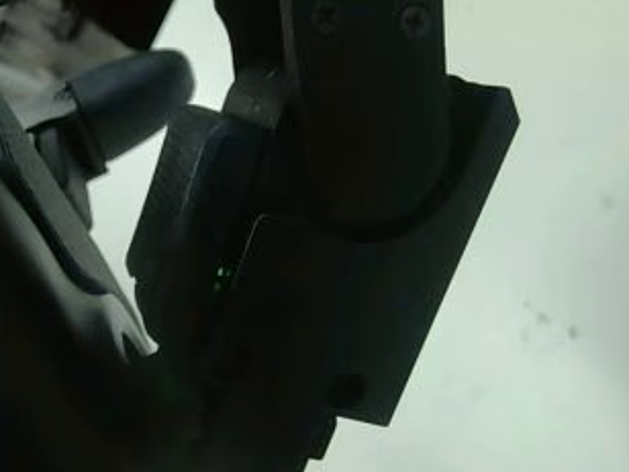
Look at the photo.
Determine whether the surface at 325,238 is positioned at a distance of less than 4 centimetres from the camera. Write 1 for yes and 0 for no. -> 0
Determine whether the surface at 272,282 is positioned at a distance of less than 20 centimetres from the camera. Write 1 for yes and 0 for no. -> 1
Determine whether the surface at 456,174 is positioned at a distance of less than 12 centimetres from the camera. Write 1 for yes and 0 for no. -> 1
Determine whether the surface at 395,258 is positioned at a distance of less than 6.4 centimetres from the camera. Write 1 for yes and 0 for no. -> 0
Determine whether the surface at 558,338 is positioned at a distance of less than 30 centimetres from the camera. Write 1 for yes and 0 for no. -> 1
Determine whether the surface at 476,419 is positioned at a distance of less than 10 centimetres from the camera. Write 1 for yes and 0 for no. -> 0
